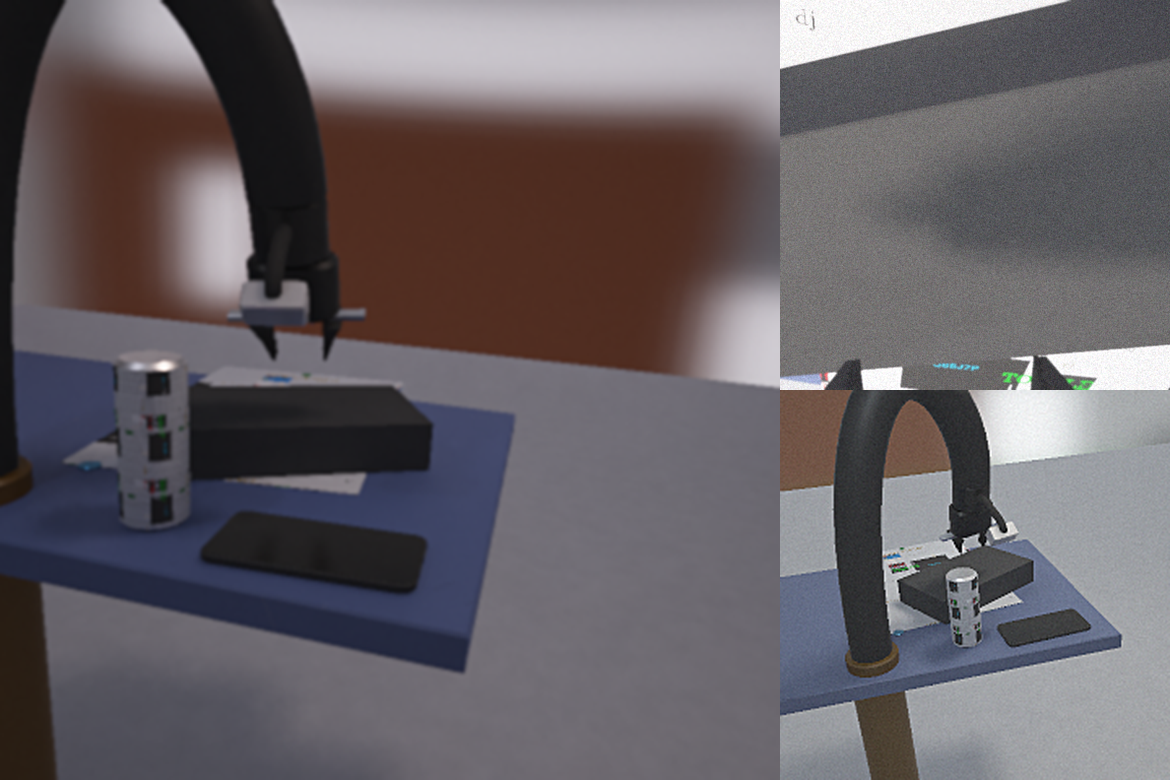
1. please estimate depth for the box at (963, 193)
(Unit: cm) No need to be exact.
About 16 centimeters.
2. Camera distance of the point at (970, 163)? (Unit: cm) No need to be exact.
About 15 centimeters.
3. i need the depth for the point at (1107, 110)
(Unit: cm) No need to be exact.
About 14 centimeters.
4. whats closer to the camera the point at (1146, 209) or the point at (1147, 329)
The point at (1146, 209).
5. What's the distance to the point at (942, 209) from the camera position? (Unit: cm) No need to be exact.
About 17 centimeters.
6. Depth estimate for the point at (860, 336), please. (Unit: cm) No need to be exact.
About 23 centimeters.
